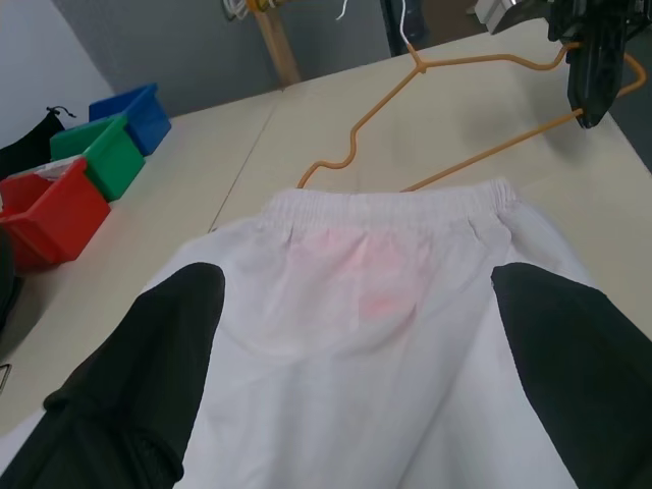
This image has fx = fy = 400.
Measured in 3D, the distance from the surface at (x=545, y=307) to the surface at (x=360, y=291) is 0.20 m.
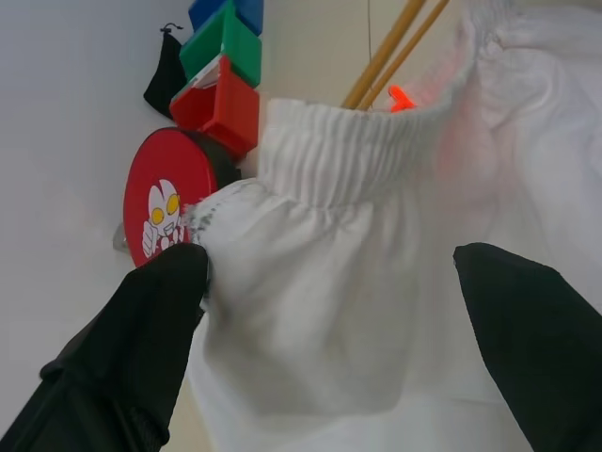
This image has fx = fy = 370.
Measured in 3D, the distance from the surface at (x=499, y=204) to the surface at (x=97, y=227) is 0.52 m.
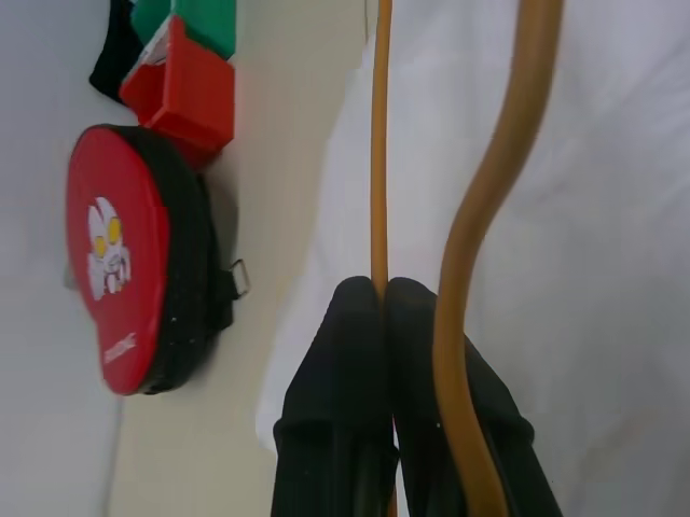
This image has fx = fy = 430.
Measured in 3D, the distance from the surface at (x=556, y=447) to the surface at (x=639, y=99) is 0.14 m.
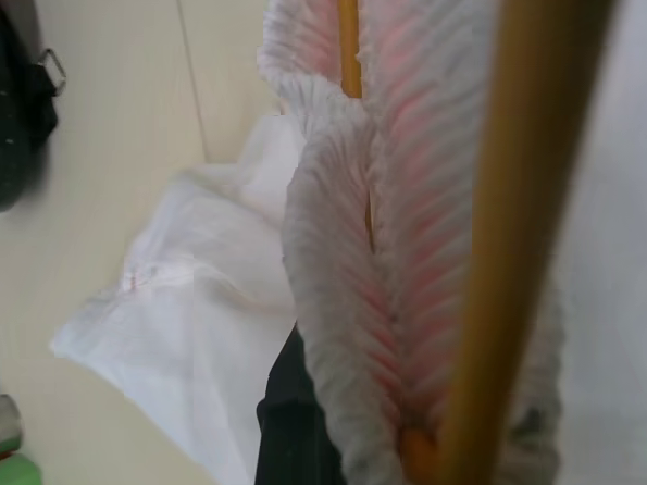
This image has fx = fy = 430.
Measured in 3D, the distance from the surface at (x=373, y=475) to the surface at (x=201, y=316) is 0.15 m.
